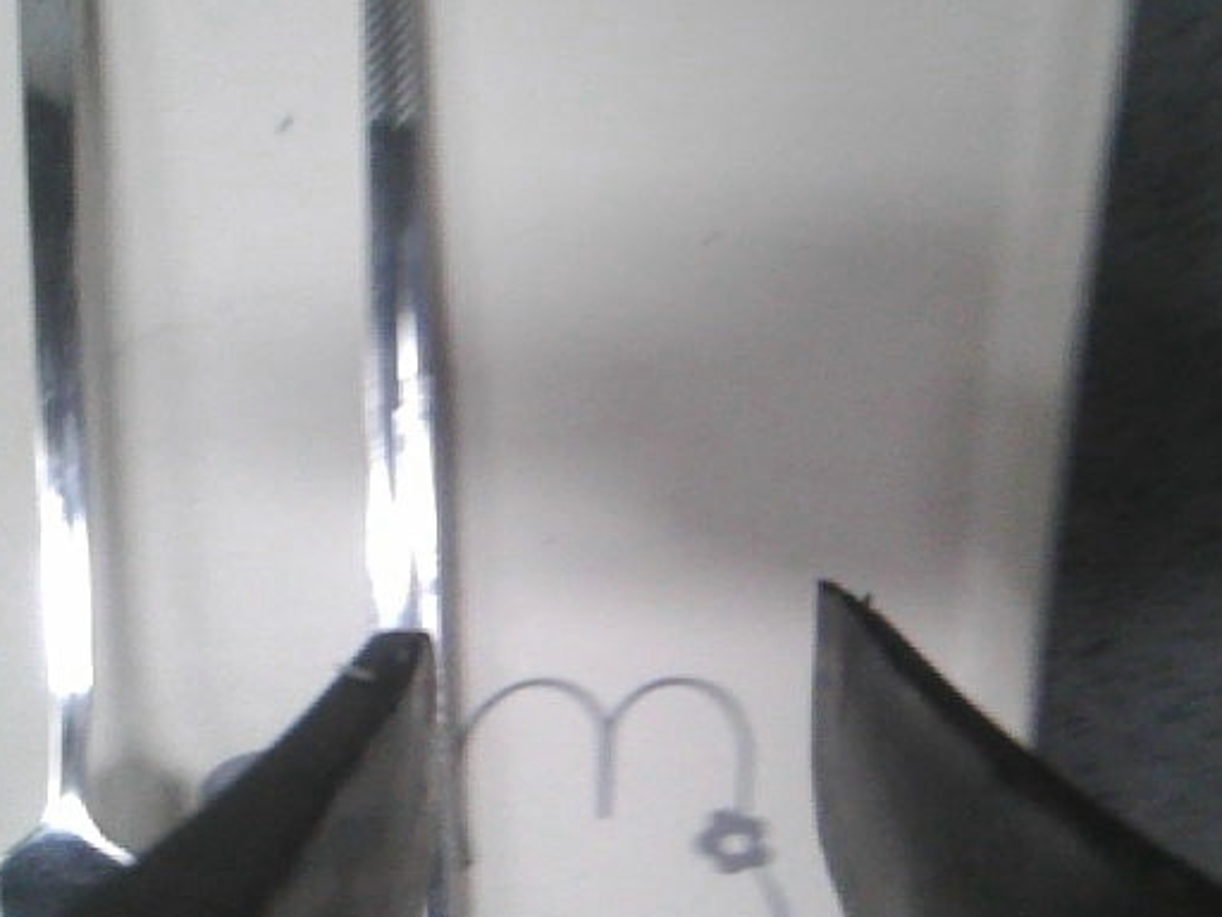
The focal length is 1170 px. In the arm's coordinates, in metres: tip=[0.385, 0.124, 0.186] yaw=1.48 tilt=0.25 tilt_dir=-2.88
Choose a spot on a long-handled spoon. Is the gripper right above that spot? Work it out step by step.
Long-handled spoon: at (63, 858)
Where the gripper would land: (673, 547)
Offset right in the image: about -0.091 m
Offset up in the image: about -0.043 m
Image right, in the arm's axes = (cos(yaw), sin(yaw)) = (cos(1.48), sin(1.48)) = (0.091, 0.996)
Image up, in the arm's axes = (-sin(yaw), cos(yaw)) = (-0.996, 0.091)
Move = offset right * image right + offset up * image up = -0.091 * (0.091, 0.996) + (-0.043) * (-0.996, 0.091) = (0.035, -0.095) m
Target = tip + move = (0.385, 0.124) + (0.035, -0.095) = (0.420, 0.029) m
Distance to move = sqrt(0.035^2 + (-0.095)^2) = 0.101 m
Lined up (within 0.02 m)? 0.101 >= 0.02, so no
